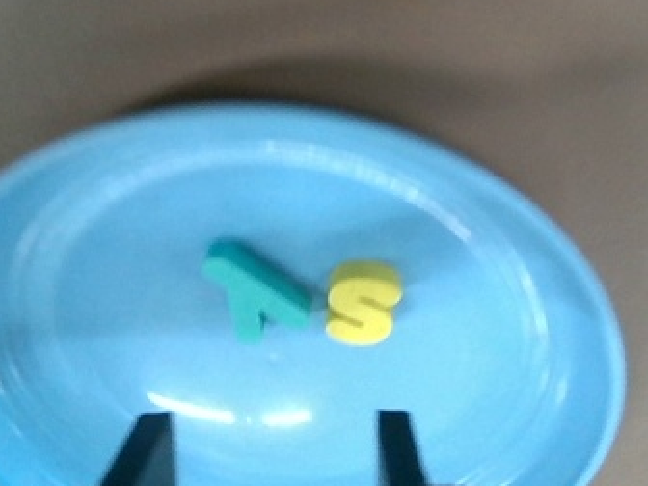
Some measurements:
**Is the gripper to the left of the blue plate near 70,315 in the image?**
no

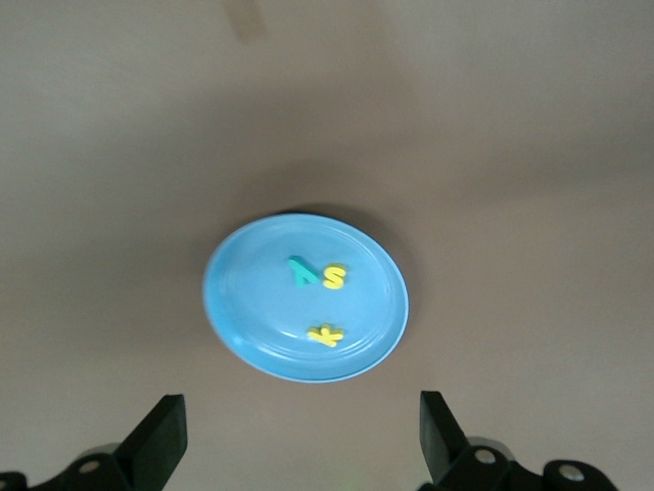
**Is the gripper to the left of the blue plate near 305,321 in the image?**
no

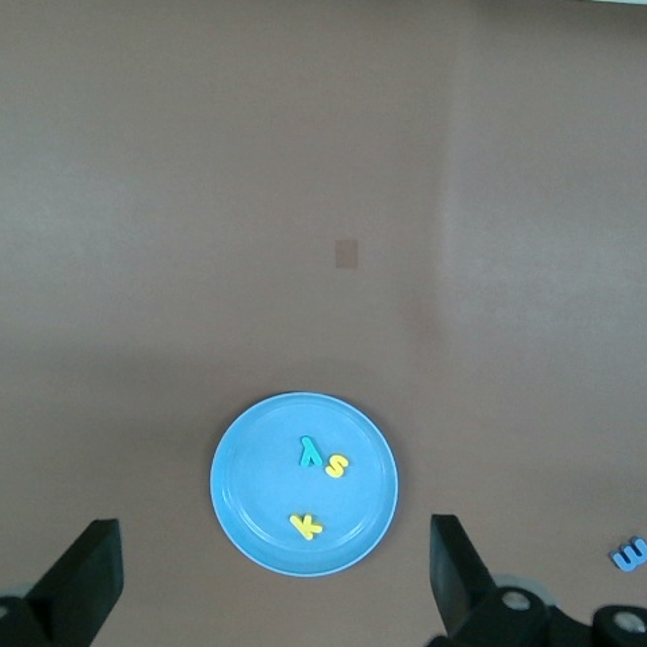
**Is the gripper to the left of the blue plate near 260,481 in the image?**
no

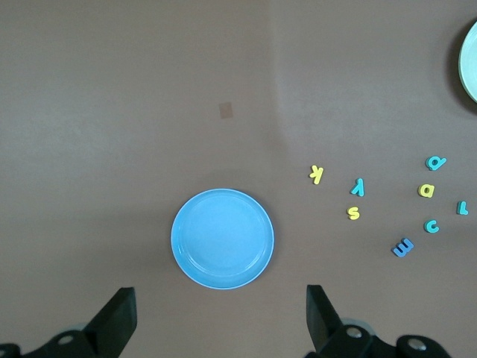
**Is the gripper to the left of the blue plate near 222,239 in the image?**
no

